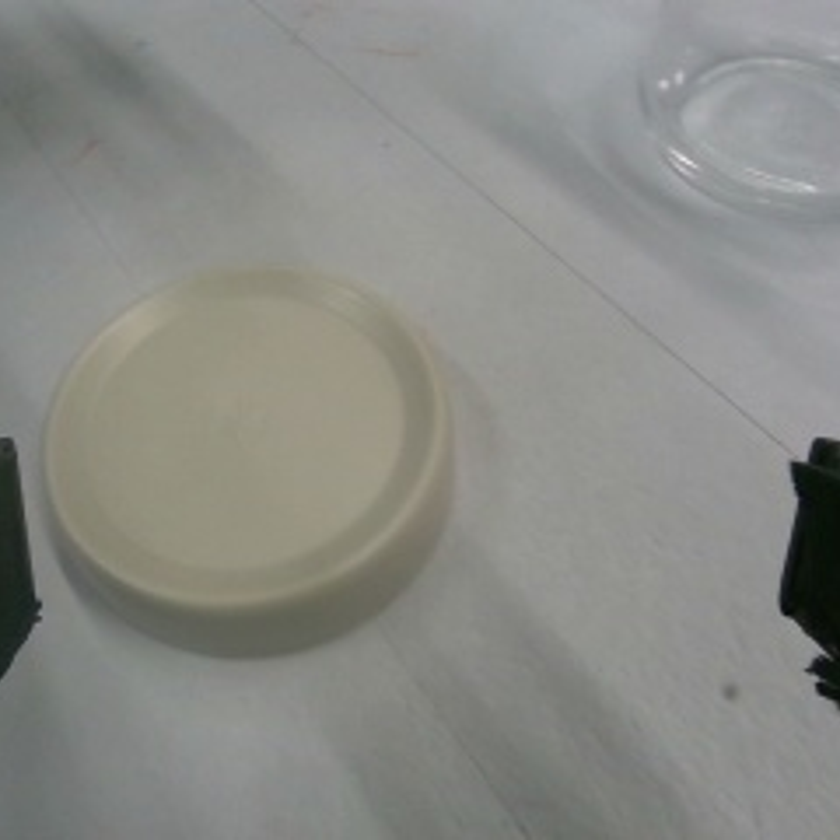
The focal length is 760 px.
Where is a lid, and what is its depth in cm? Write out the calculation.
Pixel: (243, 449)
Edge pixels: (47, 462), (449, 462)
Apparent size = 449 - 47 = 402 px
True size: about 7.8 cm
Depth = focal length * true size / apparent size = 760 * 7.8 / 402 = 14.7 cm
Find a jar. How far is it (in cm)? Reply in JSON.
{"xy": [803, 113], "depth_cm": 21.7}
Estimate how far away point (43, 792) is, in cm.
13.5
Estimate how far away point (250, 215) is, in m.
0.210
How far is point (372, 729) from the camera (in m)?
0.136
